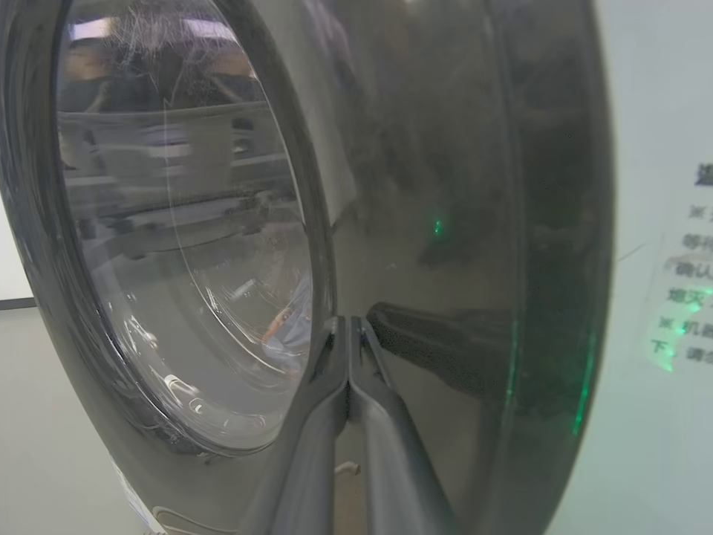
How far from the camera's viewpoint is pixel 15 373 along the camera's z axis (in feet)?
2.83

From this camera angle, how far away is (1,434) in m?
0.67

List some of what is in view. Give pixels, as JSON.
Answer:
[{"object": "white washing machine", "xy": [679, 89]}, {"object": "washing machine door", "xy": [456, 224]}]

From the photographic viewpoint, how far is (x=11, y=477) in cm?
58.0

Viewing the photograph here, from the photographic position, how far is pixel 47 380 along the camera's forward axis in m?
0.85
